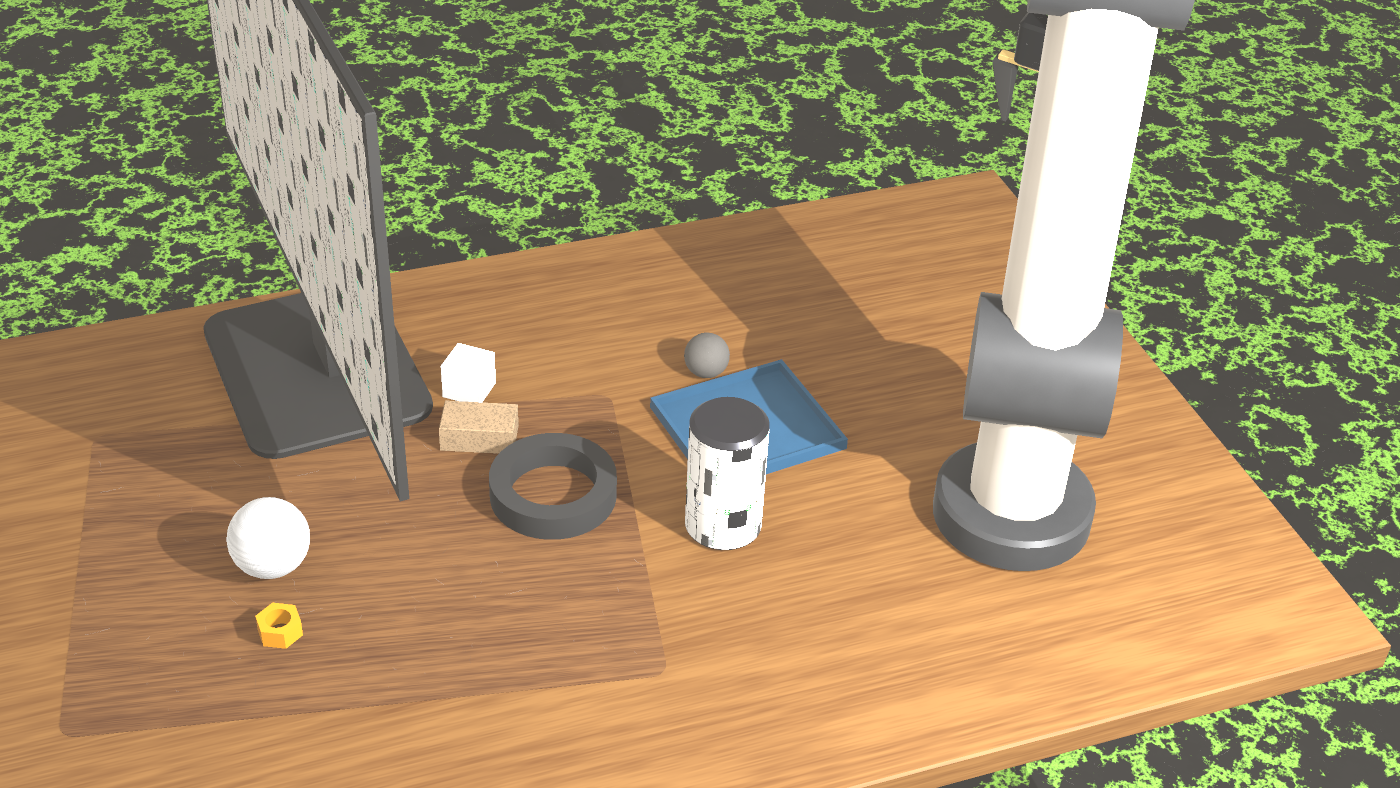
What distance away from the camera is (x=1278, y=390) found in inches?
119.38

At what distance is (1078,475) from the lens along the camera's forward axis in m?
1.620

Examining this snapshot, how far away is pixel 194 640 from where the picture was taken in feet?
4.864

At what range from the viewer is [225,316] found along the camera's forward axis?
178.5 cm

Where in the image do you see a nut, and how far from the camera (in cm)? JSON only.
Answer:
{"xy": [275, 618], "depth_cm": 149.4}

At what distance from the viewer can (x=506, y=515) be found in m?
1.586

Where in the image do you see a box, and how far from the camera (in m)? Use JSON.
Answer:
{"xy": [477, 426], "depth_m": 1.651}

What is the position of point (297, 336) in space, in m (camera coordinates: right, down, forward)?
(-0.382, -0.055, 1.765)

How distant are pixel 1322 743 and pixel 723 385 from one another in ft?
3.877

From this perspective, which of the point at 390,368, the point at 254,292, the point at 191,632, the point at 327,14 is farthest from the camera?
the point at 327,14

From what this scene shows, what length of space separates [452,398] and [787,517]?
0.337 meters

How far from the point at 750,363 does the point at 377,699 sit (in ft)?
1.707

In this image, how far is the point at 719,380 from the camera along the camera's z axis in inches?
68.37

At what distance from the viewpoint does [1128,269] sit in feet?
10.741

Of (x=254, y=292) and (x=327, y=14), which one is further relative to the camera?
(x=327, y=14)

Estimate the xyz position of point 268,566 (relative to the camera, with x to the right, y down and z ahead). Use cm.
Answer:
(-34.8, 13.9, 150.1)

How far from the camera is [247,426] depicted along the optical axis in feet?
5.463

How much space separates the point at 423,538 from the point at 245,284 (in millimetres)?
1682

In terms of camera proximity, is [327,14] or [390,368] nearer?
[390,368]
